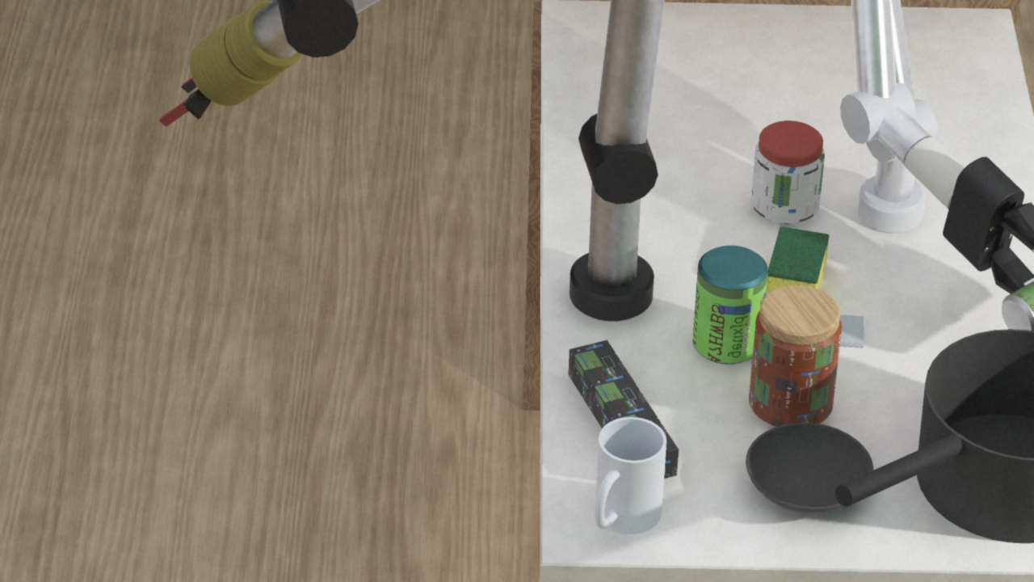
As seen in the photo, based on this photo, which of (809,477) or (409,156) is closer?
(809,477)

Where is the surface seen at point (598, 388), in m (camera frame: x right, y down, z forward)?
(0.085, 0.101, 3.090)

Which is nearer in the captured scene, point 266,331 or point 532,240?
point 532,240

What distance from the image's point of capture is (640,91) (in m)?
3.064

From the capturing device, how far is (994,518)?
9.713 feet

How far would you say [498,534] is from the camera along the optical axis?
3.956 metres

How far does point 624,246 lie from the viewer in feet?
10.466

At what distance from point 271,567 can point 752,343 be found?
0.977 m

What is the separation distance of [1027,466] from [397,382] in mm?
1447

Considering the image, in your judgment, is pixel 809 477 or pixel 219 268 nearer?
pixel 809 477

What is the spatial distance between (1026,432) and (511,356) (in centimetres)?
126.3

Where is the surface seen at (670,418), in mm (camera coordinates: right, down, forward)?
(160, 133, 3112)

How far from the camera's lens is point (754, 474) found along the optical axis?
3022mm

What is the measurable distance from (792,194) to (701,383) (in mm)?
298

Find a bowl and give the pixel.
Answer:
[805,466]

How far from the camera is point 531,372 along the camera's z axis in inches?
161.65

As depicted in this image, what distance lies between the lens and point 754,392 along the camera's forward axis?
309.7 cm

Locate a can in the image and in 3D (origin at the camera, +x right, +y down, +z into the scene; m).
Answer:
(728, 303), at (0.222, 0.013, 3.124)

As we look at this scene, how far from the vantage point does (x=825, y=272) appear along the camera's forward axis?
330.6 cm
